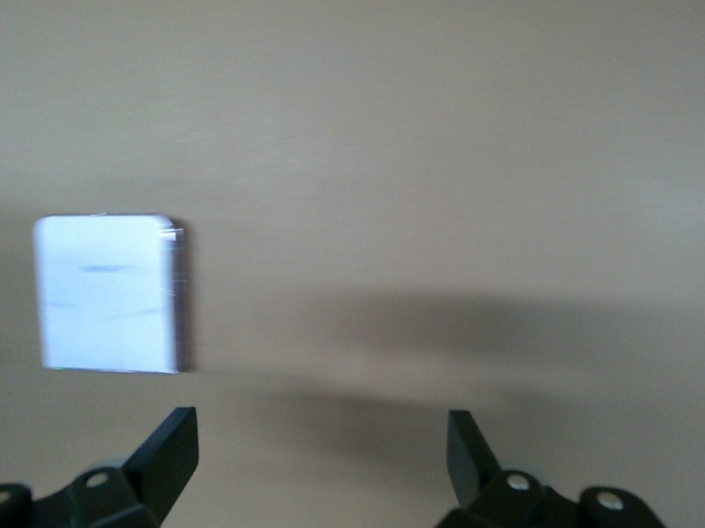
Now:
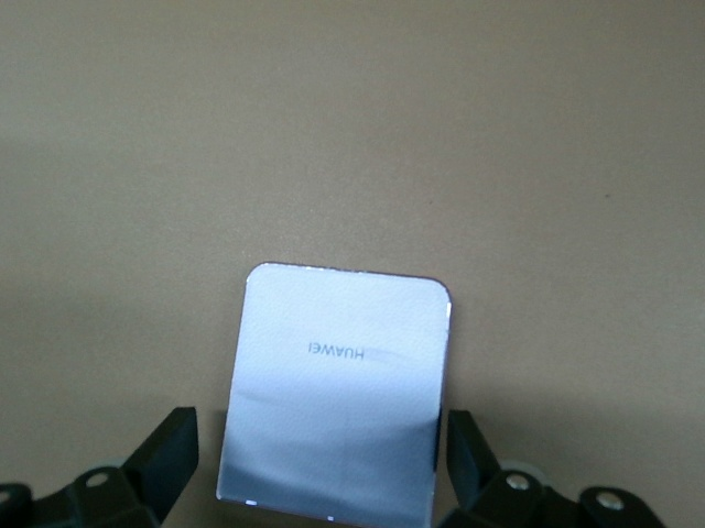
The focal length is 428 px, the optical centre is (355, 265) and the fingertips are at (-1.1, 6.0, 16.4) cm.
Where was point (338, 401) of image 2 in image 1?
[104, 300]
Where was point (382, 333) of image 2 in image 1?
[123, 254]
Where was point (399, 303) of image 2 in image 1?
[132, 233]
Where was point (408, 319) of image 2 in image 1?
[139, 243]
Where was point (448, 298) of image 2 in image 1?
[173, 225]
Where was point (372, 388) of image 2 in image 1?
[122, 290]
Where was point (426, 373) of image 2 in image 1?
[154, 276]
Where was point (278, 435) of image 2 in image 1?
[72, 325]
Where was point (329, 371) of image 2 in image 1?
[95, 282]
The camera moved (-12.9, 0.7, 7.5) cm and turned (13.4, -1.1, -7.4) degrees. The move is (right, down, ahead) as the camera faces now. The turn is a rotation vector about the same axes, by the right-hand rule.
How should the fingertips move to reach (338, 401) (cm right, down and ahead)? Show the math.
Same point in image 1: (104, 300)
Lens distortion: small
Without the rotation = (104, 300) rotated by (-13.4, 1.1, 7.4) degrees = (96, 369)
Shift in x = 96 - 338 = -242 px
Pixels from centre = 96 - 355 = -259 px
Depth = (focal length * move right - pixels from centre * move ahead) / shift = (428 * (-12.9) - (-259) * 7.5) / (-242) = (-5521.2 - (-1942.5)) / (-242) = -3578.7 / (-242) = 14.8 cm
Right of the camera = (x - centre x) * depth / focal length = (338 - 355) * 14.8 / 428 = -0.6 cm
Down from the camera = (y - centre y) * depth / focal length = (401 - 265) * 14.8 / 428 = 4.7 cm
Offset = (right, down, depth) - fingertips = (-0.6, 4.7, 14.8) - (-1.1, 6.0, 16.4) = (0.5, -1.3, -1.6) cm
Is that point where the fingertips would close? maybe
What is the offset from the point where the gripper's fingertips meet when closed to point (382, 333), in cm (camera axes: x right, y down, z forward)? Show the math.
Same point in image 1: (123, 254)
Lens distortion: small
Without the rotation = (123, 254) rotated by (-13.4, 1.1, 7.4) degrees = (127, 325)
Shift in x = 127 - 382 = -255 px
Pixels from centre = 127 - 355 = -228 px
Depth = (focal length * move right - pixels from centre * move ahead) / shift = (428 * (-12.9) - (-228) * 7.5) / (-255) = (-5521.2 - (-1710)) / (-255) = -3811.2 / (-255) = 14.9 cm
Right of the camera = (x - centre x) * depth / focal length = (382 - 355) * 14.9 / 428 = 0.9 cm
Down from the camera = (y - centre y) * depth / focal length = (333 - 265) * 14.9 / 428 = 2.4 cm
Offset = (right, down, depth) - fingertips = (0.9, 2.4, 14.9) - (-1.1, 6.0, 16.4) = (2.0, -3.6, -1.5) cm
Is that point where the fingertips would close? no
